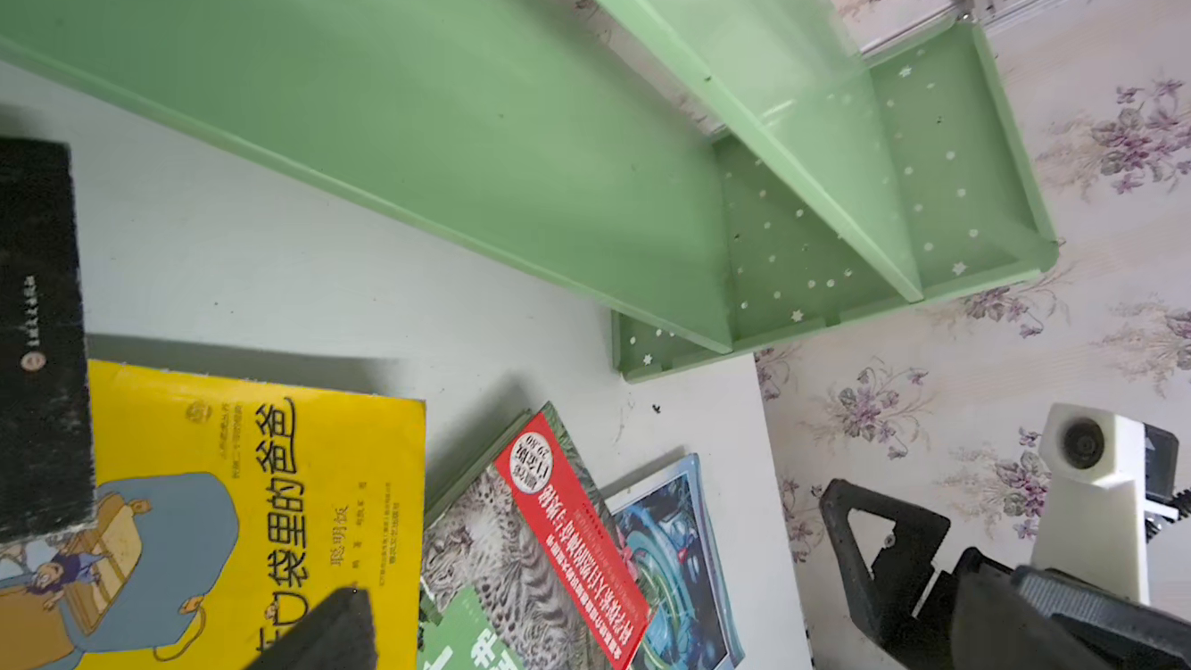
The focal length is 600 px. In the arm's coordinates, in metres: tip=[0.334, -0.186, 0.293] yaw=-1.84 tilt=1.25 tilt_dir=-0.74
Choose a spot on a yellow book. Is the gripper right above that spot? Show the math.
Yellow book: pixel (12, 667)
Where the gripper would land: (116, 638)
Offset right in the image ≈ -0.025 m
Offset up in the image ≈ -0.009 m
Image right, in the arm's axes = (cos(yaw), sin(yaw)) = (cos(-1.84), sin(-1.84)) = (-0.266, -0.964)
Image up, in the arm's axes = (-sin(yaw), cos(yaw)) = (0.964, -0.266)
Move = offset right × image right + offset up × image up = -0.025 × (-0.266, -0.964) + (-0.009) × (0.964, -0.266) = (-0.002, 0.026) m
Target = tip + move = (0.334, -0.186) + (-0.002, 0.026) = (0.332, -0.160) m
Distance to move = √((-0.002)² + 0.026²) = 0.026 m
Lined up (within 0.02 m)? 0.026 ≥ 0.02, so no
